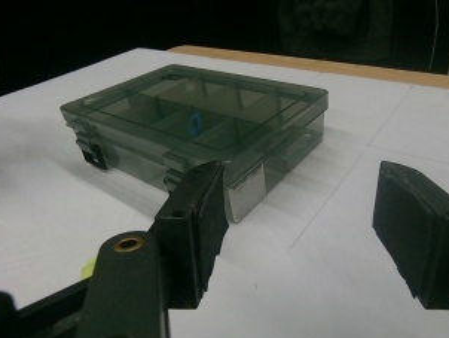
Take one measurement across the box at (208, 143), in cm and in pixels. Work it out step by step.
True size ≈ 20.6 cm
Endpoints: (65, 119), (301, 159)
Size in pixels = √((301 - 65)² + (159 - 119)²) = 239 px
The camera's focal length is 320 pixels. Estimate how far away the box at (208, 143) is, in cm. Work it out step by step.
Depth = focal length · true size / size in pixels = 320 · 20.6 / 239 = 27.6 cm
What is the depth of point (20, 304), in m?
0.18
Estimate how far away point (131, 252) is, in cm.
6.7
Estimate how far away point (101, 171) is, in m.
0.28
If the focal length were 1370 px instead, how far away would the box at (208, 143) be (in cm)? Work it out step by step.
Depth = focal length · true size / size in pixels = 1370 · 20.6 / 239 = 118.1 cm
